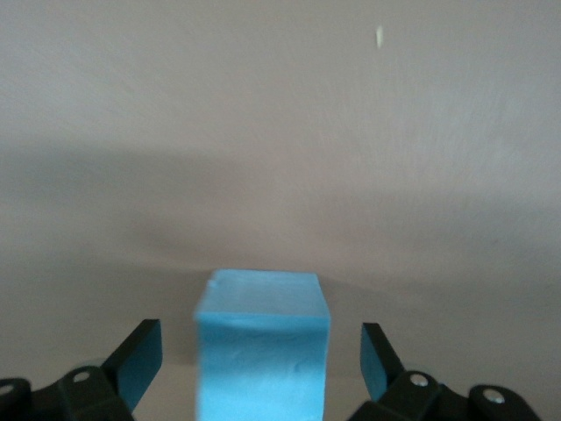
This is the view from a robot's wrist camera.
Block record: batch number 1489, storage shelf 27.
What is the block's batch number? 1489
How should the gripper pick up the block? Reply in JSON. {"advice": "Centre the fingers on either side of the block, close gently on its opposite sides, then lift straight up."}
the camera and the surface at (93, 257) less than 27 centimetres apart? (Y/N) Y.
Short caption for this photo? Block between gripper fingers
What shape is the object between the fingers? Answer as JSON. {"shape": "rectangular block"}
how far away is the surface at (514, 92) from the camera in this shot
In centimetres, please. Around 18.9 centimetres.
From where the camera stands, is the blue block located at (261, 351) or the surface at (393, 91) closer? The blue block located at (261, 351).
